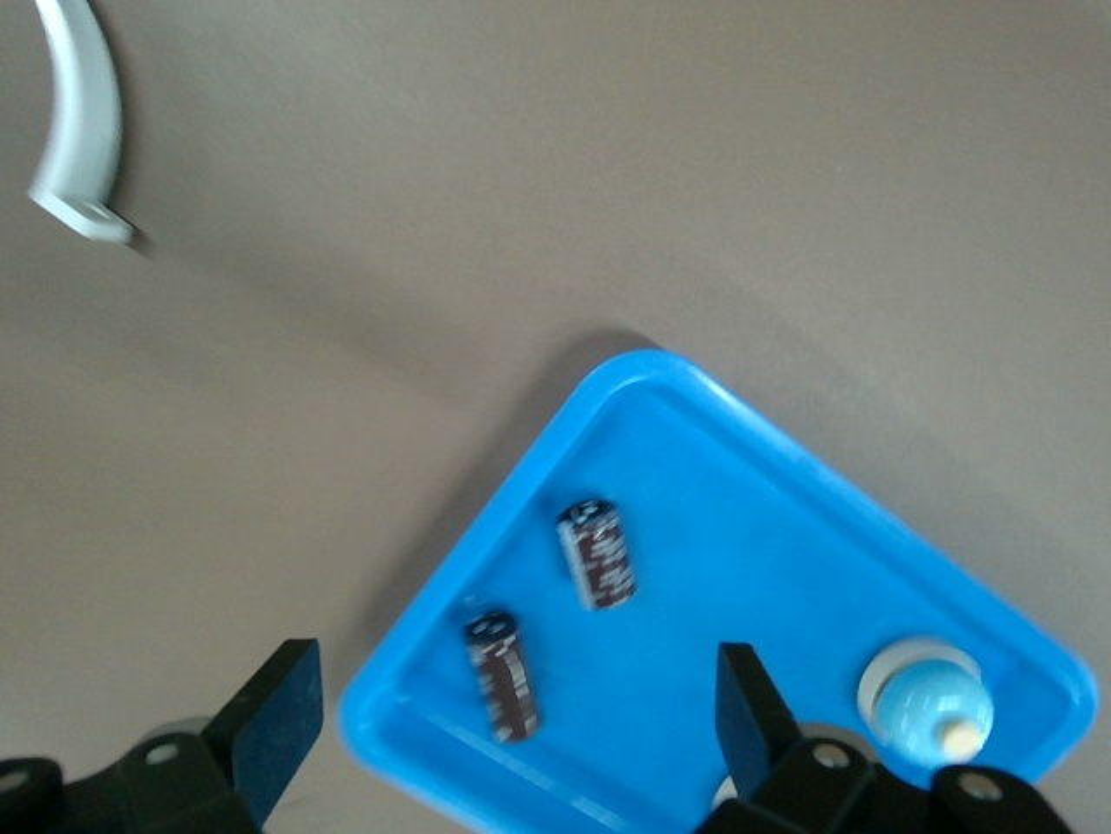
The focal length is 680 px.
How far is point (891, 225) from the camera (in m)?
0.309
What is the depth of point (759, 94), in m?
0.292
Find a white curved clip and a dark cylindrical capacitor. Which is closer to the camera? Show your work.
White curved clip: pixel (75, 178), depth ~ 27.7 cm
Dark cylindrical capacitor: pixel (495, 652), depth ~ 33.0 cm
Compare the depths: 27.7 < 33.0
Answer: white curved clip
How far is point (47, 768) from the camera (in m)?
0.101
